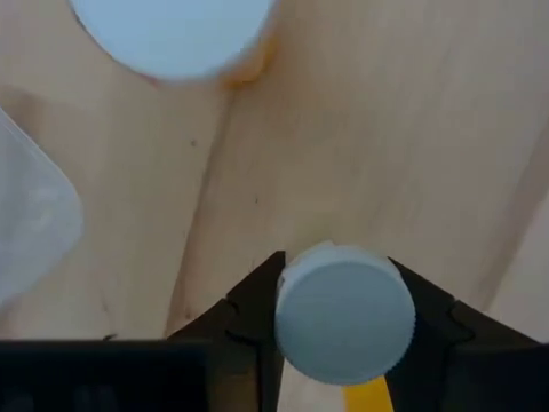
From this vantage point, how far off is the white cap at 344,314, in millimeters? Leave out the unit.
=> 71
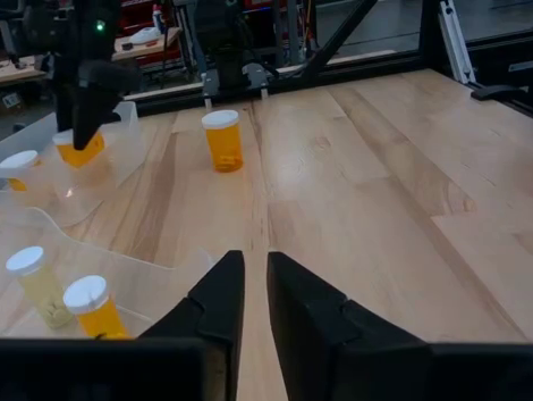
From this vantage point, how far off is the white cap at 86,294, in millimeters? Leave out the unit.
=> 220
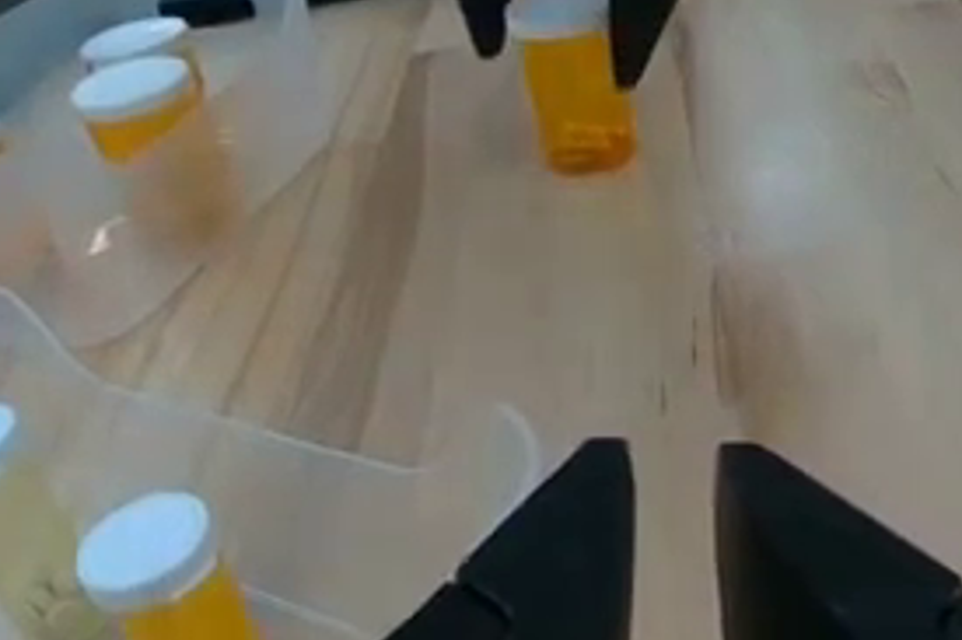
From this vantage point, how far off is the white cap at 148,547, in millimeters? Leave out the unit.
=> 220
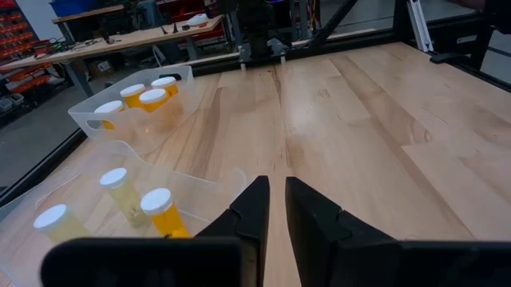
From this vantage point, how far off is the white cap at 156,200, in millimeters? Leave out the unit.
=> 220
